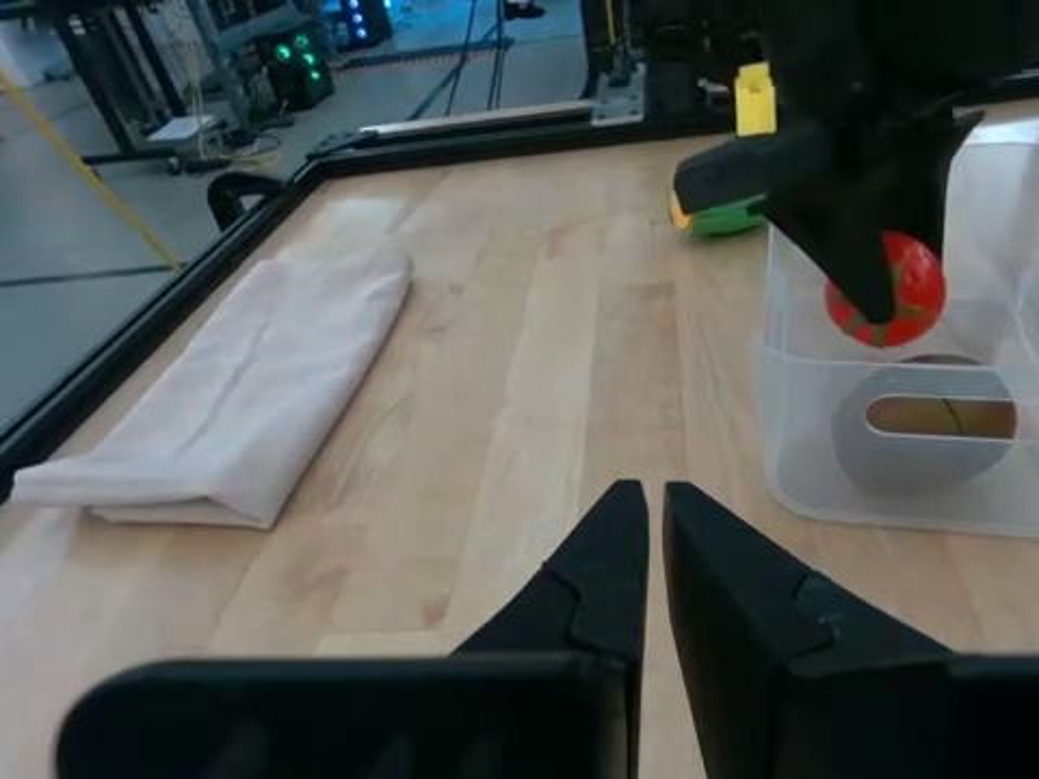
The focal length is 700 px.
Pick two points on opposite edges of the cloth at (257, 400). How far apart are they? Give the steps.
Physical span ≈ 23.1 cm
Endpoints: (119, 520), (411, 268)
Apparent span = sqrt((411 - 119)^2 + (520 - 268)^2) = 386 px
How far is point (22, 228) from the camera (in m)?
3.329
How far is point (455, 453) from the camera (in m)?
0.339
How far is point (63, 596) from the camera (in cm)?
29.8
